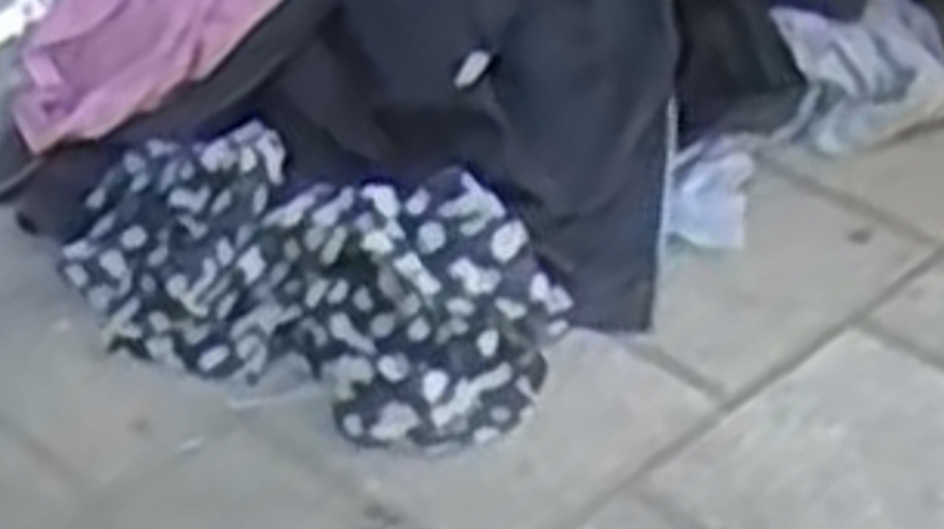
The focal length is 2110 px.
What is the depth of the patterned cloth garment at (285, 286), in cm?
142.5
